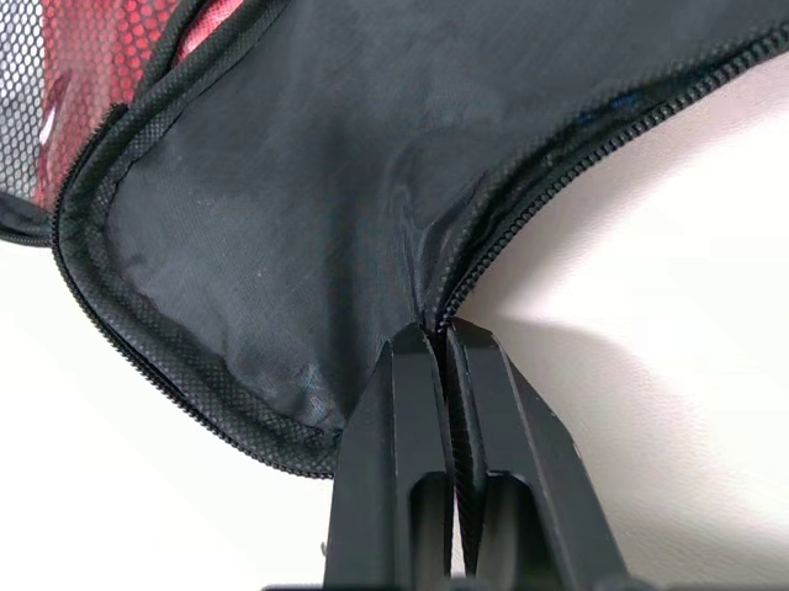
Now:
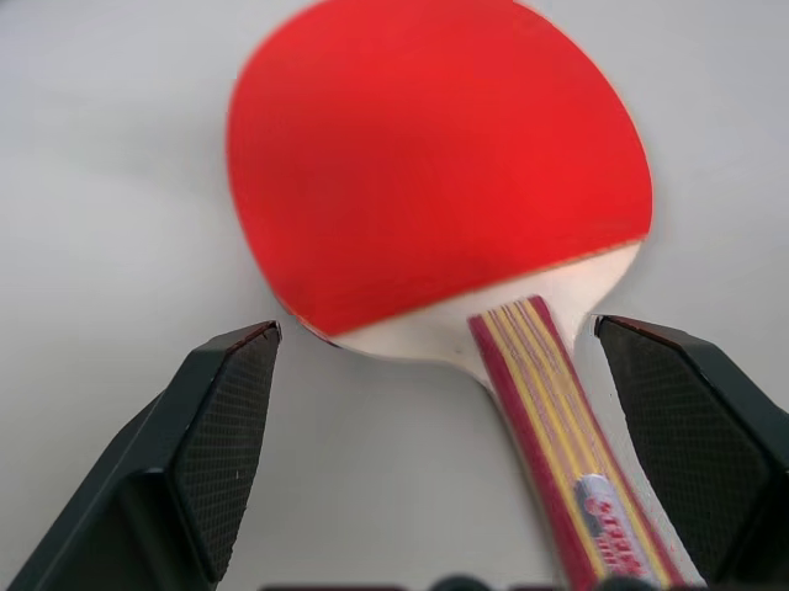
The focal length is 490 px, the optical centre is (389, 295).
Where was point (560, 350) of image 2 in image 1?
out of view
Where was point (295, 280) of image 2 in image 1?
out of view
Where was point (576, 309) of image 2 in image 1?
out of view
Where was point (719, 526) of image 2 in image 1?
on the gripper
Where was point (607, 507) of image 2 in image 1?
out of view
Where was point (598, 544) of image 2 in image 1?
out of view
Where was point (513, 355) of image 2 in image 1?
out of view
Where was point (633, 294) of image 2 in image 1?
out of view
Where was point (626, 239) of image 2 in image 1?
out of view
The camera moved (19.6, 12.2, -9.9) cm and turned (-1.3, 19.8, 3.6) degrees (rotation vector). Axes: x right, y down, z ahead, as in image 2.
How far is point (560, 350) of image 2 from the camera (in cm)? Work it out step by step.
Match in image 1: out of view, so can't triangulate
Depth ≈ 16.7 cm
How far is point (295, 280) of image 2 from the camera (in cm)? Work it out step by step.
Match in image 1: out of view, so can't triangulate
Depth ≈ 17.2 cm
